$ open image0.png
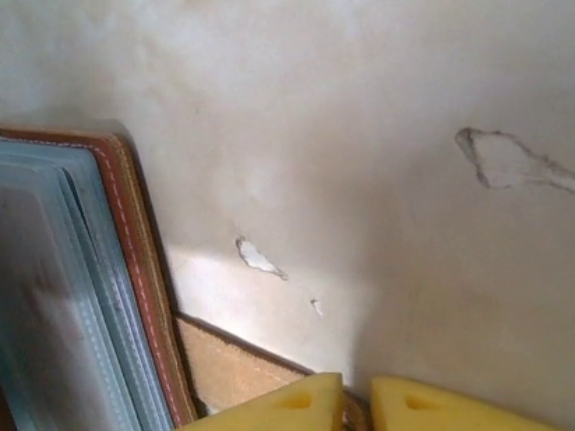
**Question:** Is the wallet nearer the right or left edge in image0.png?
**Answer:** left

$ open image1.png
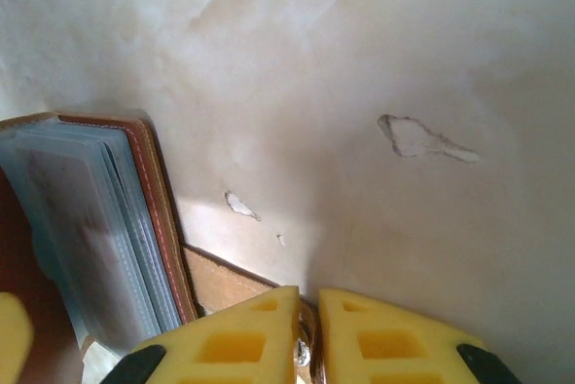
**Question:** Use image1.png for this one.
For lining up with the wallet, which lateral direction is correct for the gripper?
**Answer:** left

